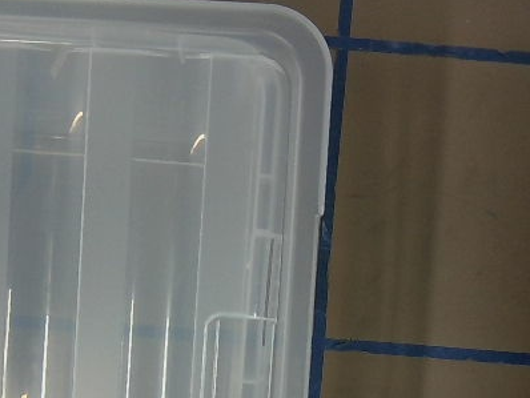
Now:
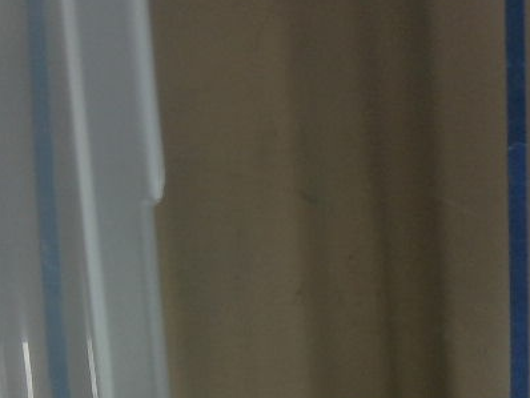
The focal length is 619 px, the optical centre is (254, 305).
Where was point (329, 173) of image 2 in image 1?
[507, 201]
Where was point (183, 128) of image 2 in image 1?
[419, 163]
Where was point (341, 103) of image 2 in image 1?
[520, 158]
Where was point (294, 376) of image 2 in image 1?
[469, 326]
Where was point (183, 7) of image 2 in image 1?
[429, 89]
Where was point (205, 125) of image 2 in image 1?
[434, 163]
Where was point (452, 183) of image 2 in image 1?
out of view
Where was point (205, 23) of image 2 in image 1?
[442, 100]
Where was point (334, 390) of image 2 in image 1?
[493, 339]
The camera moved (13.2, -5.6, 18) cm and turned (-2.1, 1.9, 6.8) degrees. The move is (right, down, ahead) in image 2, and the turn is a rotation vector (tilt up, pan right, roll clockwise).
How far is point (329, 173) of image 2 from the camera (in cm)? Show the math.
In image 1: (507, 201)
Lens distortion: small
Corrected for the turn = (507, 201) rotated by (2.1, -1.9, -6.8) degrees = (470, 151)
Shift in x = 470 - 329 = 141 px
Pixels from centre = 470 - 254 = 216 px
Depth = (focal length · move right - pixels from centre · move ahead) / shift = (619 · 13.2 - 216 · 18) / 141 = (8170.8 - 3888) / 141 = 4282.8 / 141 = 30.4 cm
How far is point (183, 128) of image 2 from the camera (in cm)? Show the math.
In image 1: (419, 163)
Lens distortion: small
Corrected for the turn = (419, 163) rotated by (2.1, -1.9, -6.8) degrees = (379, 123)
Shift in x = 379 - 183 = 196 px
Pixels from centre = 379 - 254 = 125 px
Depth = (focal length · move right - pixels from centre · move ahead) / shift = (619 · 13.2 - 125 · 18) / 196 = (8170.8 - 2250) / 196 = 5920.8 / 196 = 30.2 cm
